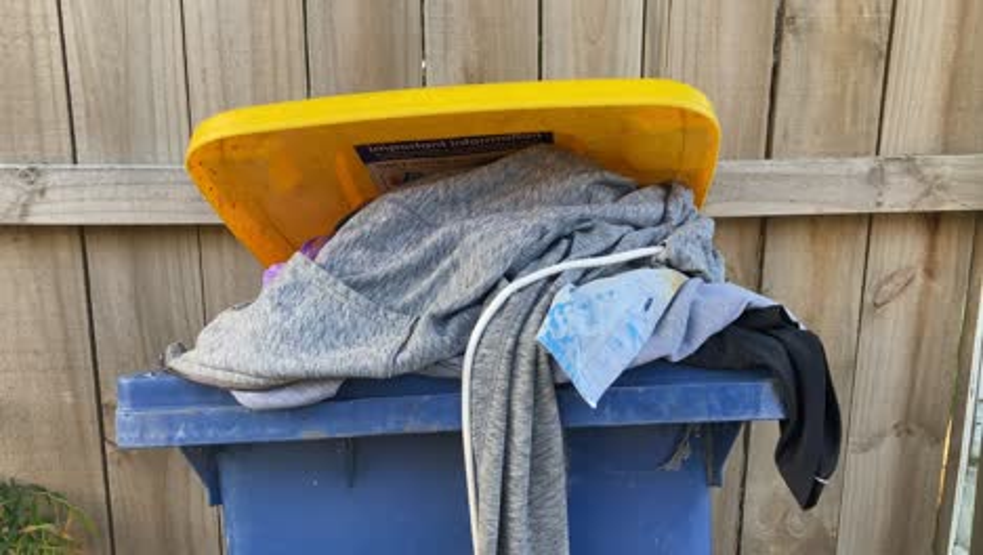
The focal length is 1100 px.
<question>Determine whether the yellow bin lid at (x=433, y=135) is located at a distance greater than 250 centimeters from the camera.</question>
<answer>no</answer>
<question>From the camera's point of view, is the blue plastic bin rim or the printed label farther away? Tell me briefly.</question>
<answer>The printed label sits farther back.</answer>
<question>Need depth of the black garment from the camera. Tell me briefly.</question>
<answer>96 centimeters.</answer>
<question>Checking: how far is the surface at (x=897, y=329) from my camera right now? Tell me briefly.</question>
<answer>Depth: 155 centimeters.</answer>
<question>Compute the depth of the surface at (x=85, y=175) in camera coordinates. Tell me briefly.</question>
<answer>It's 140 centimeters away.</answer>
<question>How far away from the viewer does the surface at (x=950, y=413) sit? Tell me briefly.</question>
<answer>The surface at (x=950, y=413) sits about 159 centimeters away.</answer>
